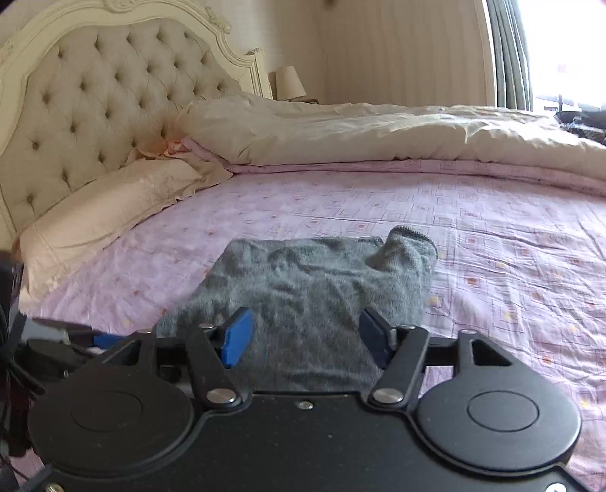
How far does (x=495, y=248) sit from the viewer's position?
294mm

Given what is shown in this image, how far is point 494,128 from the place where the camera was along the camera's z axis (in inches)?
19.87

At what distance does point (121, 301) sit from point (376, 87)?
88.05 inches

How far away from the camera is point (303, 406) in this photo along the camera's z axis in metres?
0.06

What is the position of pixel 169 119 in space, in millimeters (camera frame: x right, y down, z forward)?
(-577, -541, 1002)

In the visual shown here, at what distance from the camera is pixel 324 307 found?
0.20 m

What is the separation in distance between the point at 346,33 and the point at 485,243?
90.64 inches

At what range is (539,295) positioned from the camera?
8.39 inches

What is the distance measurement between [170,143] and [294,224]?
0.88 meters

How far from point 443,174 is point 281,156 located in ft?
1.34

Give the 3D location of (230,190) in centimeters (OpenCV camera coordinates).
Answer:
(-18.6, -14.0, 67.4)

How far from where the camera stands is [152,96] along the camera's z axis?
905 mm

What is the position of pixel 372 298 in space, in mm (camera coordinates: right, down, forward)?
(44, 34, 182)

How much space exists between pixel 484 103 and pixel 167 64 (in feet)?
6.11

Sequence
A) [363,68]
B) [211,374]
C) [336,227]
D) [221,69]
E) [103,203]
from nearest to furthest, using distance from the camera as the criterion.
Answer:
1. [211,374]
2. [336,227]
3. [103,203]
4. [221,69]
5. [363,68]

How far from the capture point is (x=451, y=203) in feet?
1.37

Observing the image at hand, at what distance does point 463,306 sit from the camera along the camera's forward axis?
231mm

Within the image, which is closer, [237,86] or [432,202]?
[432,202]

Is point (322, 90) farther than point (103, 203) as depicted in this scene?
Yes

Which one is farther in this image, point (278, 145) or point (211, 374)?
point (278, 145)

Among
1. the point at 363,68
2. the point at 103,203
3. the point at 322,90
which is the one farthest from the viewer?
the point at 322,90

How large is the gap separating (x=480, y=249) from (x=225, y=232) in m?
0.38

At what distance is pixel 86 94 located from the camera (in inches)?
25.95
